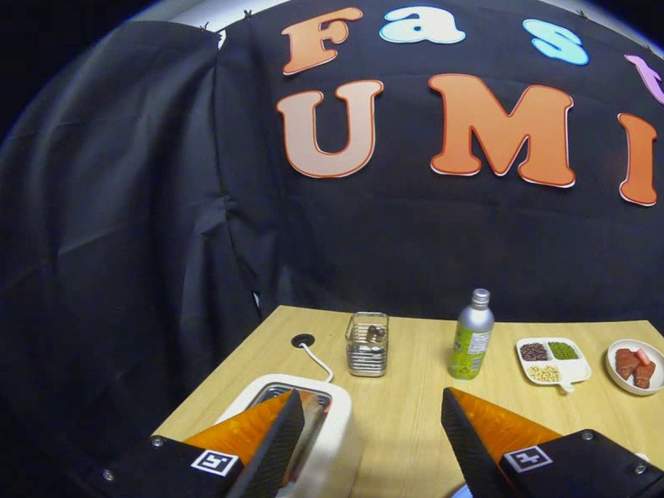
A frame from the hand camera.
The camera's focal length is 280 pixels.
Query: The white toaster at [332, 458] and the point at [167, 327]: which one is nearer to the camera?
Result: white toaster at [332, 458]
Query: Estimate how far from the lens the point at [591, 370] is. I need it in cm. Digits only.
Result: 34.3
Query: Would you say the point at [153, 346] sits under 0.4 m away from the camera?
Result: No
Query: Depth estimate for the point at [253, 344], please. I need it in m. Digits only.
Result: 0.621
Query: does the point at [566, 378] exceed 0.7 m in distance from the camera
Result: No
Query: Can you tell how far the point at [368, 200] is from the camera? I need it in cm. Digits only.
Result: 75.7
